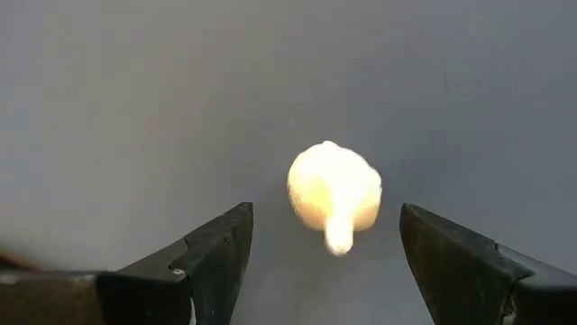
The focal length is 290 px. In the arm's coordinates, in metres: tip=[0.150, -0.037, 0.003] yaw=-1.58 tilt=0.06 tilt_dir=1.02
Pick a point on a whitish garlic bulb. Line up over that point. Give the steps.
Whitish garlic bulb: pixel (334, 186)
Where the gripper would land: (318, 217)
Error right in the picture ≈ 0.005 m
Error up in the picture ≈ 0.016 m
Picture right, in the arm's axes = (cos(yaw), sin(yaw)) = (cos(-1.58), sin(-1.58)) = (-0.009, -1.000)
Picture up, in the arm's axes = (-sin(yaw), cos(yaw)) = (1.000, -0.009)
Move = error right * picture right + error up * picture up = 0.005 * (-0.009, -1.000) + 0.016 * (1.000, -0.009) = (0.016, -0.005) m
New position = tip + move = (0.150, -0.037) + (0.016, -0.005) = (0.166, -0.042) m
Distance to move = sqrt(0.016^2 + (-0.005)^2) = 0.017 m
Lined up before moving (within 0.02 m)? 0.017 < 0.02, so yes
